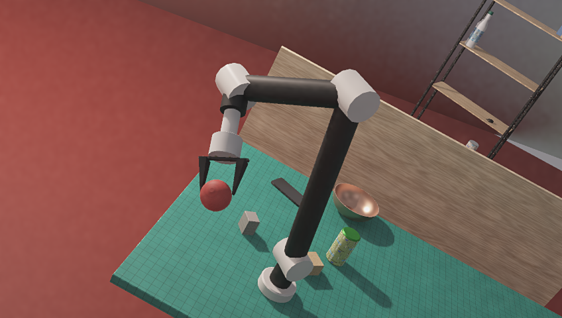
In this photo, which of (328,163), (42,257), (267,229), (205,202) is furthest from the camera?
(42,257)

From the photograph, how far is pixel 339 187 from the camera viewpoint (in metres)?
2.31

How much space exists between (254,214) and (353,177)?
2.951ft

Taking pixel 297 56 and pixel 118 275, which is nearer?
pixel 118 275

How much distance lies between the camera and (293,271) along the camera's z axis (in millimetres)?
1665

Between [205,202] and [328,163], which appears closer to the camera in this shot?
[205,202]

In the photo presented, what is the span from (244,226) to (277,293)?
10.83 inches

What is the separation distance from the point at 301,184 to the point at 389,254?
417 mm

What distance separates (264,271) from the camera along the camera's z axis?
175.3cm

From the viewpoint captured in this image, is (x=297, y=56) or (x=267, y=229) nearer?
(x=267, y=229)

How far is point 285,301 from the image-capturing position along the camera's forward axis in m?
1.73

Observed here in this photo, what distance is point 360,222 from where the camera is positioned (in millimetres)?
2271

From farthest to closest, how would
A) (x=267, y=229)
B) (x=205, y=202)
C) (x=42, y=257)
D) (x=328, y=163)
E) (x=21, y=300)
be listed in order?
(x=42, y=257), (x=21, y=300), (x=267, y=229), (x=328, y=163), (x=205, y=202)

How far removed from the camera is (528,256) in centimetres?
266.4

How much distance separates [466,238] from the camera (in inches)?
106.33

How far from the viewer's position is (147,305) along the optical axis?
2.59m

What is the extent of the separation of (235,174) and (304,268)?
16.43 inches

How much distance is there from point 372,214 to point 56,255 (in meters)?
1.35

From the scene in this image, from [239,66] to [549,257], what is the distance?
181.3cm

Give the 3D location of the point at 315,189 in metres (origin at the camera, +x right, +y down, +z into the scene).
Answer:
(0.087, 0.077, 1.520)

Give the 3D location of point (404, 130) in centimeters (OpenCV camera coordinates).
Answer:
(52.0, -12.1, 256.4)

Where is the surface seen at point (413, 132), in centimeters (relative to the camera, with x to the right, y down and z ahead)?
(55.6, -11.0, 256.0)

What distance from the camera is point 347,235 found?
6.332ft
